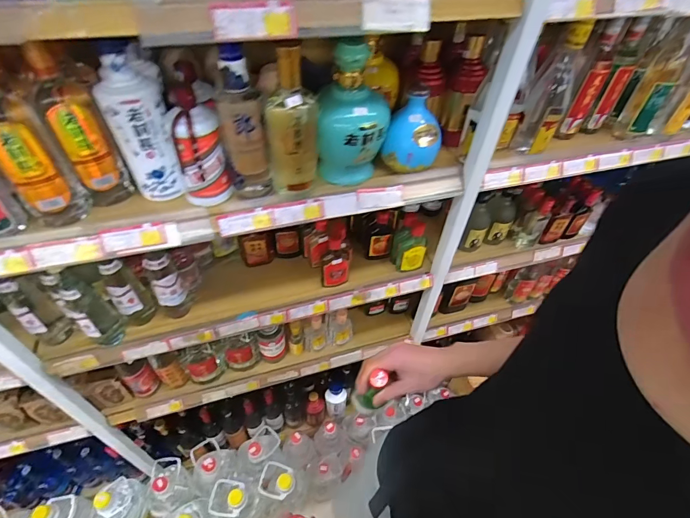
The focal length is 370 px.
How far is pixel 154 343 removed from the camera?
799 millimetres

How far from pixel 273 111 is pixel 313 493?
1.283 metres

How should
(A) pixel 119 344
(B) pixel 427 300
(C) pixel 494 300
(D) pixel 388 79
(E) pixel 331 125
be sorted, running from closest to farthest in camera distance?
(E) pixel 331 125, (D) pixel 388 79, (A) pixel 119 344, (B) pixel 427 300, (C) pixel 494 300

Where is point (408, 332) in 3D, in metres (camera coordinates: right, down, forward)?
(0.201, 0.232, 1.183)

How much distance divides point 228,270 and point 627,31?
101.3 cm

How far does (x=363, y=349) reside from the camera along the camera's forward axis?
3.753 ft

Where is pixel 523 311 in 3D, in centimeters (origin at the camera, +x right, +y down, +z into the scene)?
(61.4, 18.1, 128.6)

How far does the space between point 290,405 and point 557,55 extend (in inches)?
51.16

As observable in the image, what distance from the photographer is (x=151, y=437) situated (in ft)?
4.098

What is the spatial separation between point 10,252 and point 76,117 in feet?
0.739

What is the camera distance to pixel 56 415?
925mm

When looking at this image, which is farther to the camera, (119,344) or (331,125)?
(119,344)

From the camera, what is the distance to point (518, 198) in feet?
3.180

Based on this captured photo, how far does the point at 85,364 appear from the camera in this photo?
2.518 feet

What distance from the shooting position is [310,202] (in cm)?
66.2

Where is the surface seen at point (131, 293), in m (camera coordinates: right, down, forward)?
(-0.427, 0.069, 0.748)

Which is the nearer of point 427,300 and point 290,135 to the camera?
point 290,135

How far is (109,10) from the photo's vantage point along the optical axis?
39.6 cm

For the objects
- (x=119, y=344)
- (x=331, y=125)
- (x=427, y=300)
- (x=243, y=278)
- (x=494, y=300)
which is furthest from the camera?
(x=494, y=300)

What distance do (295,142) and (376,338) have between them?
0.733 m

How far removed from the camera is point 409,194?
725mm

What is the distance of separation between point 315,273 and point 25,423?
2.587ft

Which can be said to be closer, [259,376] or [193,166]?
[193,166]
